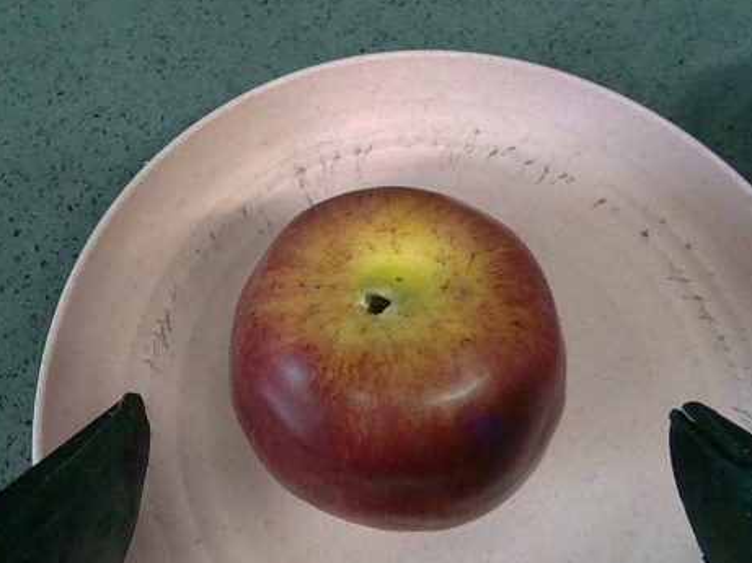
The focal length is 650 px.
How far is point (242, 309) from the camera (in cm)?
13.8
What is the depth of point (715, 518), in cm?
9.0
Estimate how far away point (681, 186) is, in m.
0.210
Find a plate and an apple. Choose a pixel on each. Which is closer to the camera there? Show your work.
Plate: at (689, 291), depth: about 20.5 cm
Apple: at (398, 361), depth: about 12.0 cm
Comparison: 12.0 < 20.5
Closer: apple
